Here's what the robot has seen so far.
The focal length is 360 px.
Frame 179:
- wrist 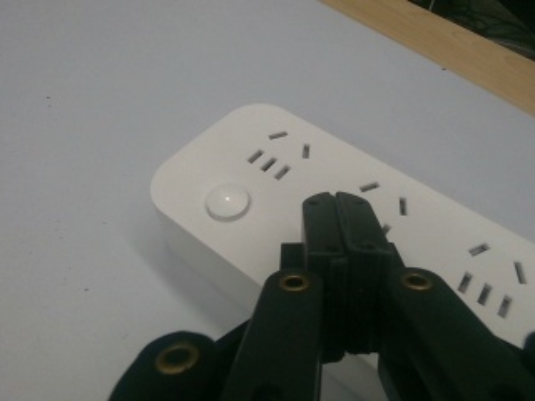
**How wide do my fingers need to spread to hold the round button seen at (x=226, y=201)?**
Roughly 15 millimeters

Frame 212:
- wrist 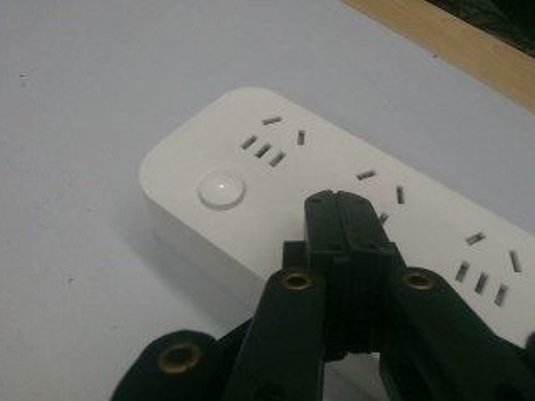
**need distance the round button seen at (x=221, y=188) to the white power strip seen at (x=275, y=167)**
Roughly 20 millimeters

